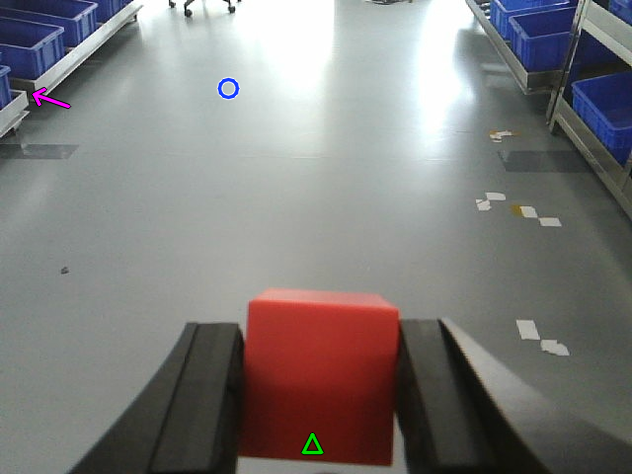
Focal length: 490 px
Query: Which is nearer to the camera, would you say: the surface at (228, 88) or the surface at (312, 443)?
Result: The surface at (312, 443)
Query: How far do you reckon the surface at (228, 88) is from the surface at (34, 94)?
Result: 0.97 meters
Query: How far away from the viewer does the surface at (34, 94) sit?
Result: 2.34 meters
